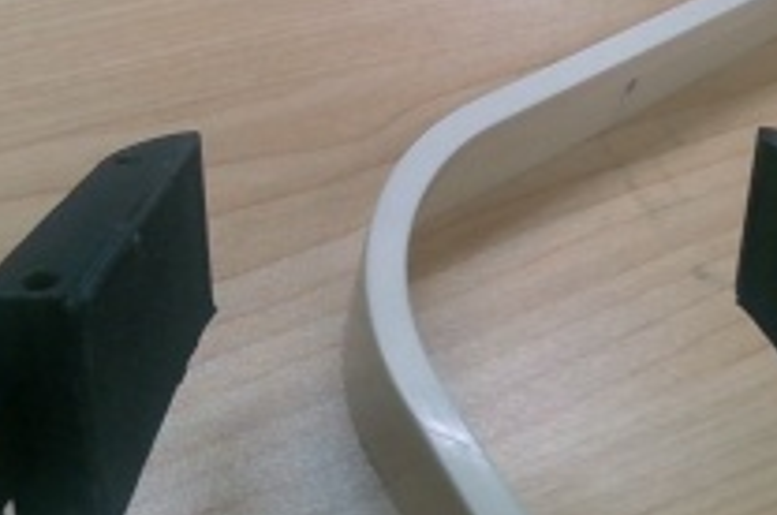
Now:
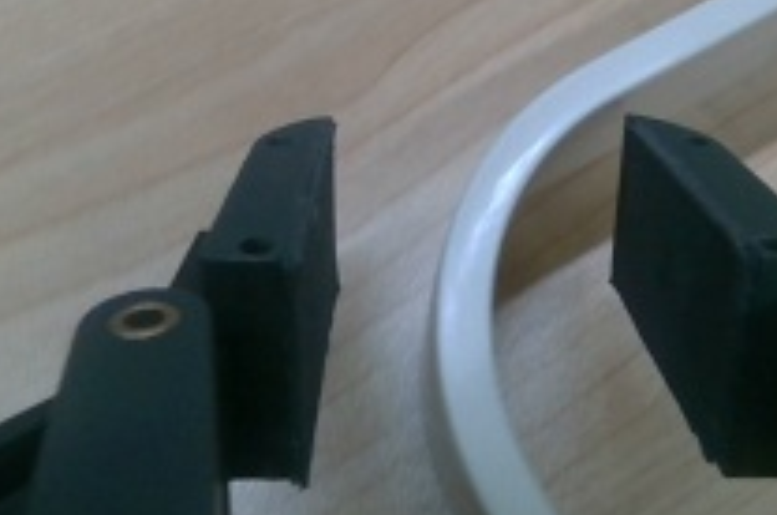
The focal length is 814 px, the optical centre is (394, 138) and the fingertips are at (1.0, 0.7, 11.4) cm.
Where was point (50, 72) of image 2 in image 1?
[121, 72]
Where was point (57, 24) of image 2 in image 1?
[134, 37]
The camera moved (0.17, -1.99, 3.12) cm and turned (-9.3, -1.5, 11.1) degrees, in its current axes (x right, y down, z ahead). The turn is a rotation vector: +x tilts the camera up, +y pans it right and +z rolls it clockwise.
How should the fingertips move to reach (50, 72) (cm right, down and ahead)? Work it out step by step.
Same point in image 1: (121, 72)
Lens distortion: small
With the camera's turn undone = (121, 72) rotated by (9.3, 1.5, -11.1) degrees = (118, -9)
Disparity in y = -9 − 72 = -81 px
Pixels from centre = -9 − 138 = -147 px
Depth = (focal length × move down − pixels from centre × move ahead) ÷ disparity = (814 × (-1.99) − (-147) × 3.12) ÷ (-81) = (-1619.86 − (-458.64)) ÷ (-81) = -1161.22 ÷ (-81) = 14.3 cm
Right of the camera = (x − centre x) × depth ÷ focal length = (50 − 394) × 14.3 ÷ 814 = -6.0 cm
Down from the camera = (y − centre y) × depth ÷ focal length = (72 − 138) × 14.3 ÷ 814 = -1.2 cm
From the fingertips = (right, down, depth) − fingertips = (-6.0, -1.2, 14.3) − (1.0, 0.7, 11.4) = (-7.0, -1.9, 2.9) cm
Between the fingers? no
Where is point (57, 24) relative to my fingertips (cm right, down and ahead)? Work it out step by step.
Same point in image 1: (134, 37)
Lens distortion: small
With the camera's turn undone = (134, 37) rotated by (9.3, 1.5, -11.1) degrees = (122, -47)
Disparity in y = -47 − 24 = -71 px
Pixels from centre = -47 − 138 = -185 px
Depth = (focal length × move down − pixels from centre × move ahead) ÷ disparity = (814 × (-1.99) − (-185) × 3.12) ÷ (-71) = (-1619.86 − (-577.2)) ÷ (-71) = -1042.66 ÷ (-71) = 14.7 cm
Right of the camera = (x − centre x) × depth ÷ focal length = (57 − 394) × 14.7 ÷ 814 = -6.1 cm
Down from the camera = (y − centre y) × depth ÷ focal length = (24 − 138) × 14.7 ÷ 814 = -2.1 cm
From the fingertips = (right, down, depth) − fingertips = (-6.1, -2.1, 14.7) − (1.0, 0.7, 11.4) = (-7.1, -2.8, 3.3) cm
Between the fingers? no
